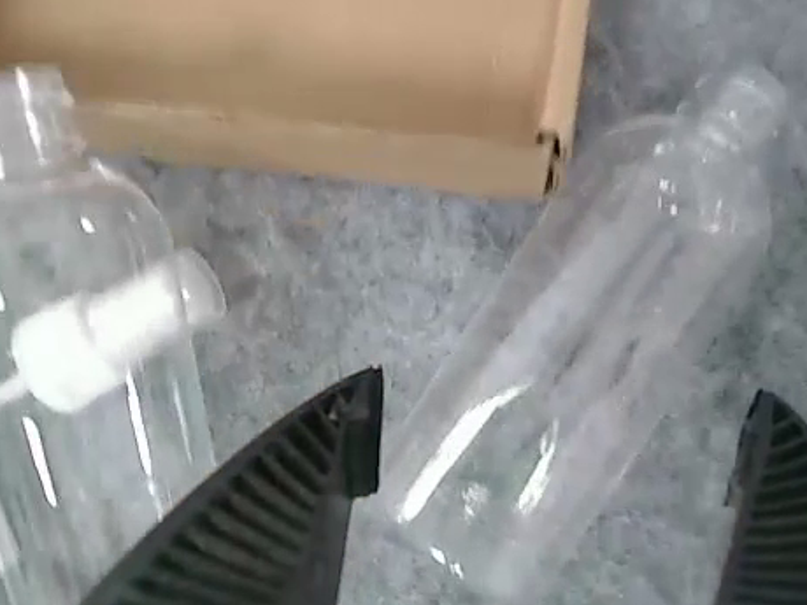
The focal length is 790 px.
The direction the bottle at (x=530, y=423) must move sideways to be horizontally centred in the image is left.
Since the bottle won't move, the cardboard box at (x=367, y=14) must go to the right in the image to meet it.
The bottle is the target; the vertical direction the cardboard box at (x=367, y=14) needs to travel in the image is down.
